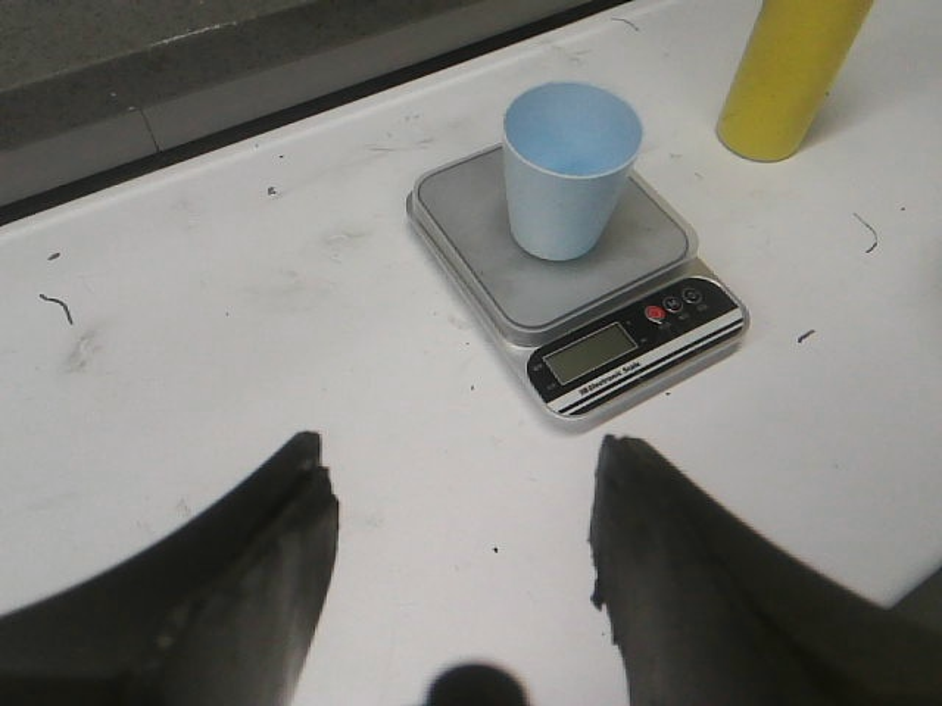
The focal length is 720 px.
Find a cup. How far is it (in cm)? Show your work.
Position in the image: (570, 133)
Edge pixels: (573, 83), (573, 258)
Size in pixels = 258 − 83 = 175 px
Real size ≈ 9.9 cm
Distance = focal length × real size / size in pixels = 720 × 9.9 / 175 = 40.7 cm
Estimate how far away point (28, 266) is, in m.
0.475
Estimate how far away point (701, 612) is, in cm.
8.3
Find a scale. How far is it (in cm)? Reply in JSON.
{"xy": [599, 330], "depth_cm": 42.9}
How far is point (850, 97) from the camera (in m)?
0.594
